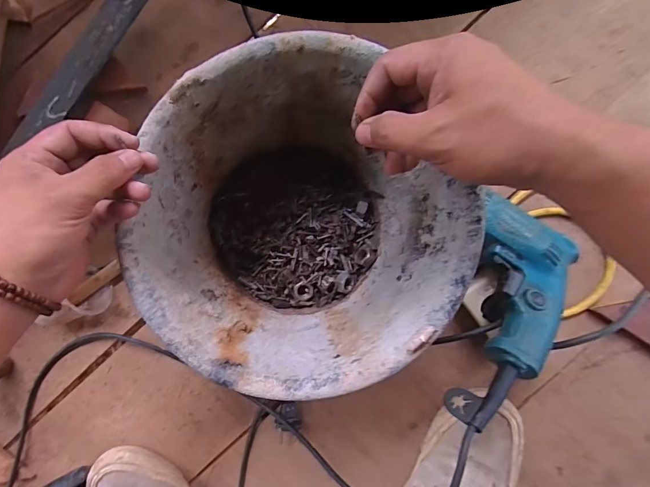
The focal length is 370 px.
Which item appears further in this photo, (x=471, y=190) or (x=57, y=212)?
(x=471, y=190)

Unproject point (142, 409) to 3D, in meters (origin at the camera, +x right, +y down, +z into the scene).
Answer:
(-0.246, 0.223, 0.469)

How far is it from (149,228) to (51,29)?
1.326 ft

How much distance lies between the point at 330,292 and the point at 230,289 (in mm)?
120

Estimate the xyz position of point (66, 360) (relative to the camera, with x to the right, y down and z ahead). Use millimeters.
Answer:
(-350, 159, 463)

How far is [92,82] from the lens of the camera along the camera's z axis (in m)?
0.450

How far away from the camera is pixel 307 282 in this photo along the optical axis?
0.445 m

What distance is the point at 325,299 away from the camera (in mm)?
454

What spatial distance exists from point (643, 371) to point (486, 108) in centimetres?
47.3

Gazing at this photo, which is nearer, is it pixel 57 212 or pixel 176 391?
pixel 57 212

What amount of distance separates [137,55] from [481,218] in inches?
18.47

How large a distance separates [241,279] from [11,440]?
40.4cm

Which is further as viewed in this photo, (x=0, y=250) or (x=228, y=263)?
(x=228, y=263)

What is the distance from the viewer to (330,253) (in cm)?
45.2

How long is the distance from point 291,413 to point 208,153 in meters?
0.319

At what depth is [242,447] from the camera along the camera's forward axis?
1.543 ft

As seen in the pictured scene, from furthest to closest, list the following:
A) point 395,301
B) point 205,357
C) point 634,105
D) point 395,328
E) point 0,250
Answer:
point 634,105, point 395,301, point 395,328, point 205,357, point 0,250

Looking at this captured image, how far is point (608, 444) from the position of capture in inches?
18.82

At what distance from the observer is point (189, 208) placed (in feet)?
1.183

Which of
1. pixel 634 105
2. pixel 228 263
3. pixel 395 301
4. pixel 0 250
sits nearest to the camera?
pixel 0 250

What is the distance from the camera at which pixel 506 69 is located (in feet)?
0.658

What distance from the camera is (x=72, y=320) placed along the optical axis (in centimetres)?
46.4

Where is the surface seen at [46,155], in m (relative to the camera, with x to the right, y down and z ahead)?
(-0.182, -0.057, 0.221)
